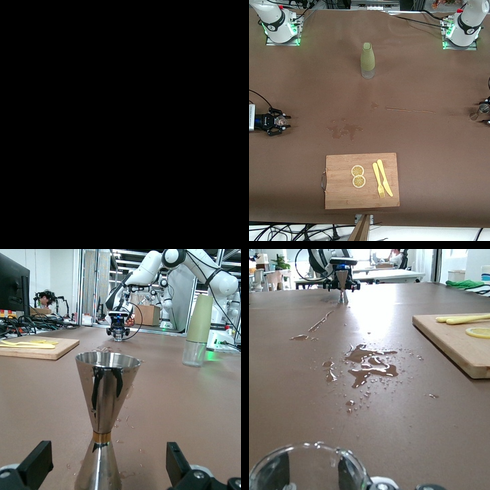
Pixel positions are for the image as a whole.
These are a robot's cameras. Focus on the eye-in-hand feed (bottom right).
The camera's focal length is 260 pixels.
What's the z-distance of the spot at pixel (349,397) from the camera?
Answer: Close to 30.0 centimeters.
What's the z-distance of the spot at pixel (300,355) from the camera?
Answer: Close to 43.5 centimeters.
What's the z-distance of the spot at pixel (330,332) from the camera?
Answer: Close to 57.6 centimeters.
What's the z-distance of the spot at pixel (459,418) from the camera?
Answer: Close to 26.1 centimeters.
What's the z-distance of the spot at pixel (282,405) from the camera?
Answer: Close to 28.0 centimeters.
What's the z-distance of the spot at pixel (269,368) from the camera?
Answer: Close to 38.5 centimeters.
